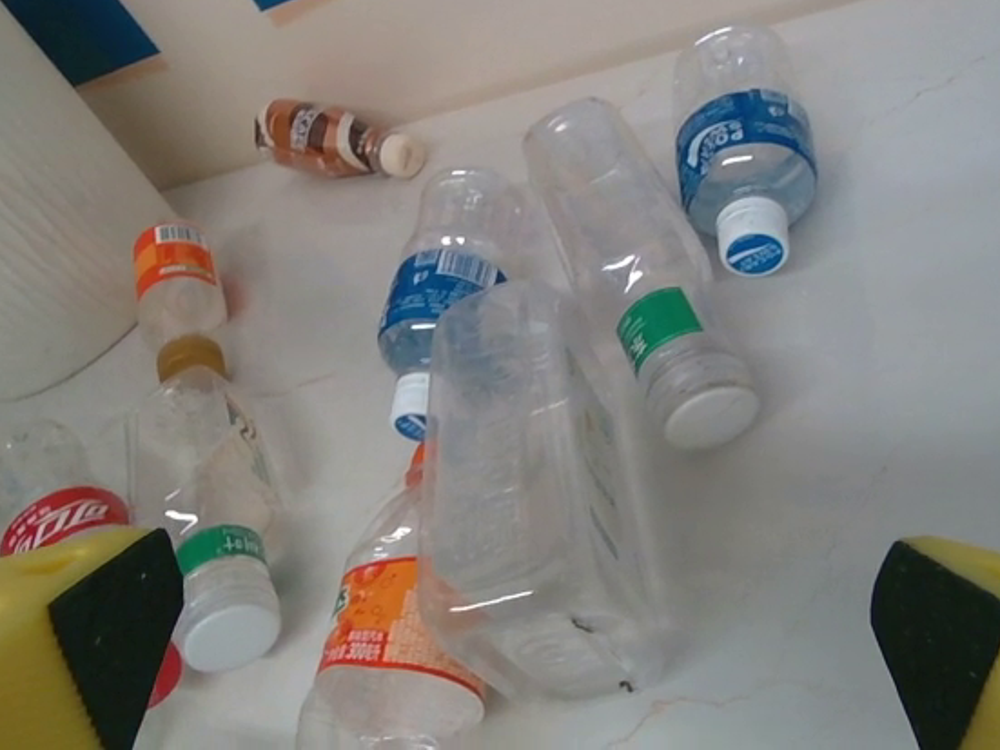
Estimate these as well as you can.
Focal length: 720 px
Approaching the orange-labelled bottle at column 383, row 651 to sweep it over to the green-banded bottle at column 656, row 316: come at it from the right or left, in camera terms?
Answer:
Left
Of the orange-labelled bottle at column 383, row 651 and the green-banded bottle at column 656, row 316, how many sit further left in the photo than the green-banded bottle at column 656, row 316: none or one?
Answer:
One
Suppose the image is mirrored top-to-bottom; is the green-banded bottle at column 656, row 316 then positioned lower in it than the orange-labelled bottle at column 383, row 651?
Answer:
Yes
